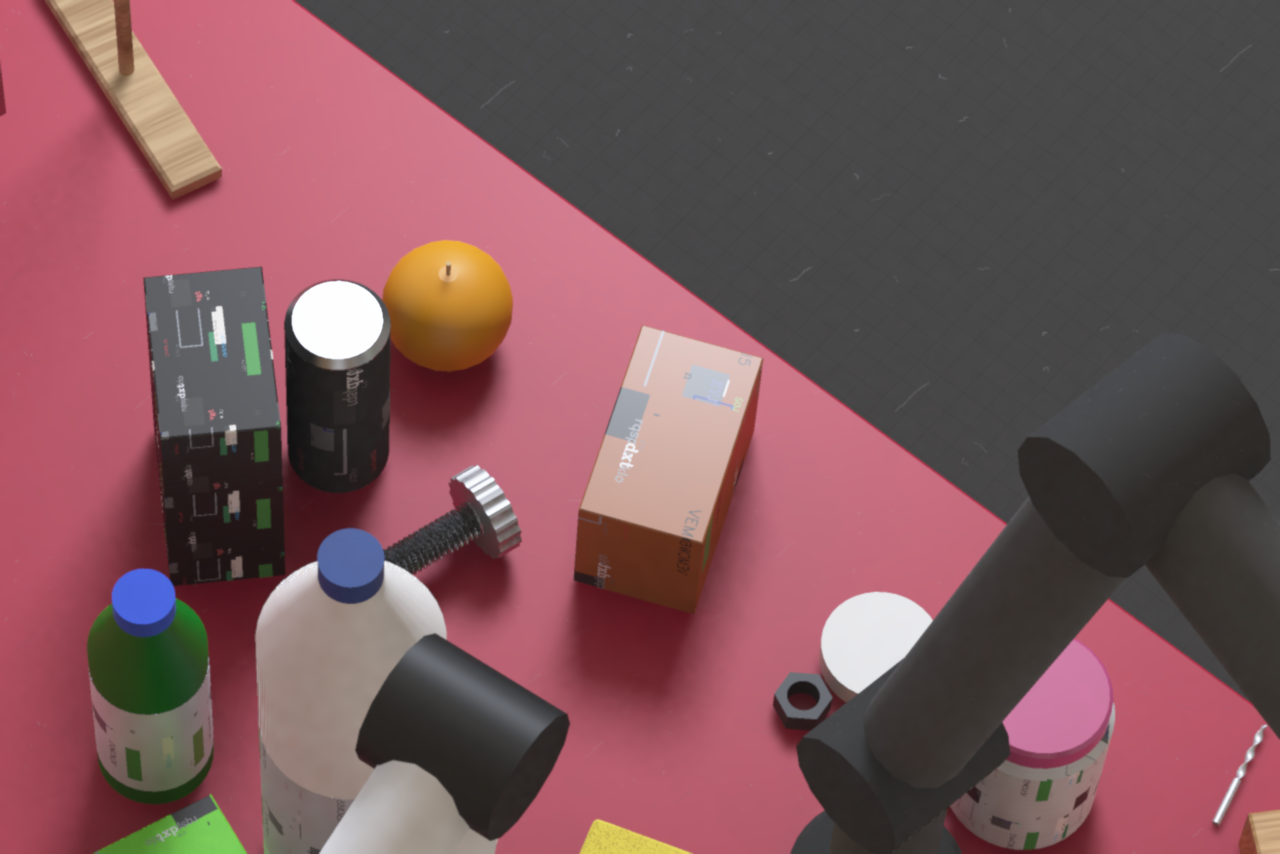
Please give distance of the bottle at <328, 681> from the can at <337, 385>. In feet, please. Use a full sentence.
In the real scene, the bottle at <328, 681> and the can at <337, 385> are separated by 0.9 ft, point to point.
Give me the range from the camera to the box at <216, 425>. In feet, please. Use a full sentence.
From the lens, the box at <216, 425> is about 8.3 ft away.
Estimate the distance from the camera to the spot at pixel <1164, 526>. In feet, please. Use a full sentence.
The spot at pixel <1164, 526> appears at a camera distance of 6.7 ft.
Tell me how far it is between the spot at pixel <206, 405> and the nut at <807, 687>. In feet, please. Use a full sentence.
The distance separating the spot at pixel <206, 405> and the nut at <807, 687> is roughly 1.1 ft.
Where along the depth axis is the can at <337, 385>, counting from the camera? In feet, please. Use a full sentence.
In this image, the depth of the can at <337, 385> is roughly 8.5 ft.
